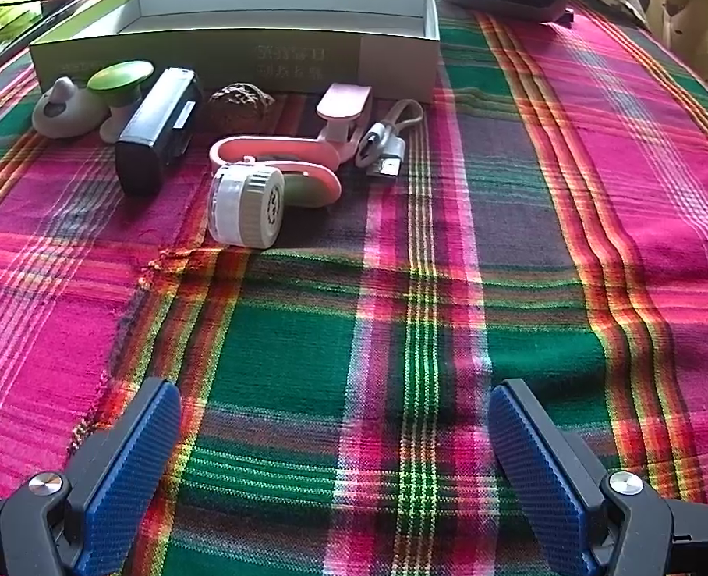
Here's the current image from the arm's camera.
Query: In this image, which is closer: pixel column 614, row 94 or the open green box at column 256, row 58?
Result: open green box at column 256, row 58
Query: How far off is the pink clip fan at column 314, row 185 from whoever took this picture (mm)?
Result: 165
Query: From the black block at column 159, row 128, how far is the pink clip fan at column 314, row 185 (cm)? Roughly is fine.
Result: 7
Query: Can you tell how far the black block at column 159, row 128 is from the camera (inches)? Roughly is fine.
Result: 7
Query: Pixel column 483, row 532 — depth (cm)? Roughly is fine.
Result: 10
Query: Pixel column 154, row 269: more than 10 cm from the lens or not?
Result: Yes.
